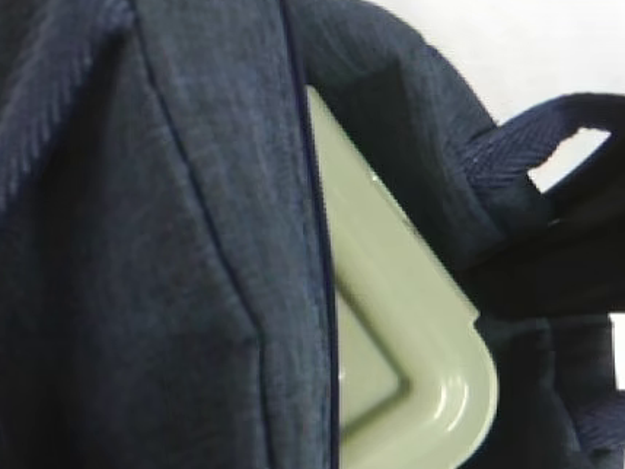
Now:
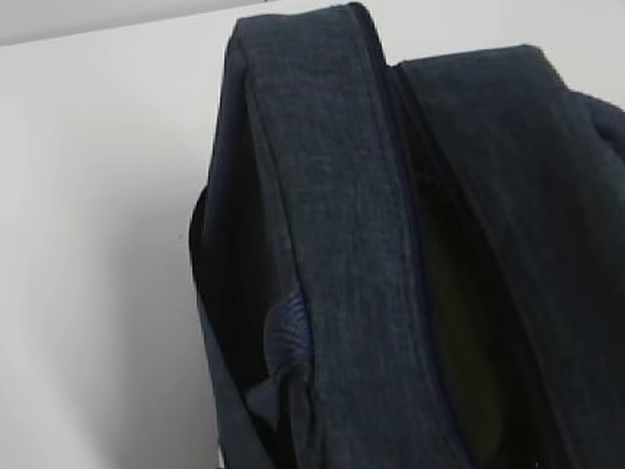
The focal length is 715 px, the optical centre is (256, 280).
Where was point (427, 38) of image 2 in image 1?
out of view
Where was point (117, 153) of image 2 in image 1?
out of view
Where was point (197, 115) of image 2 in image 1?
out of view
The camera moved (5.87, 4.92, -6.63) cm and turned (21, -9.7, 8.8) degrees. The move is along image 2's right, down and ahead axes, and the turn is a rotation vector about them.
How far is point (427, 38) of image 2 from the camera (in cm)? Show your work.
In image 1: out of view, so can't triangulate
Depth ≈ 61.2 cm
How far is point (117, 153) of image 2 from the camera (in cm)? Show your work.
In image 1: out of view, so can't triangulate
Depth ≈ 47.8 cm
